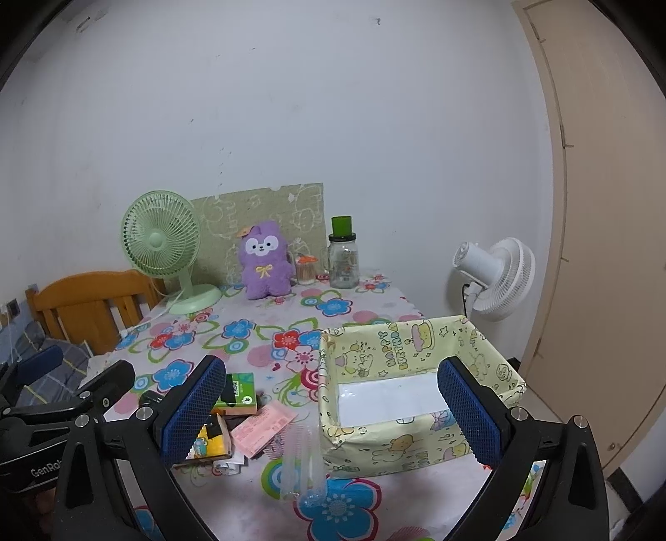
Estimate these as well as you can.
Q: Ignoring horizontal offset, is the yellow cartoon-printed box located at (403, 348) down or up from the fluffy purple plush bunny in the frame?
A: Down
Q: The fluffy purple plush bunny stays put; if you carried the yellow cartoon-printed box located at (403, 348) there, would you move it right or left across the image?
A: Left
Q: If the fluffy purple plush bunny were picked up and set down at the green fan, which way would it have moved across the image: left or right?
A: Left
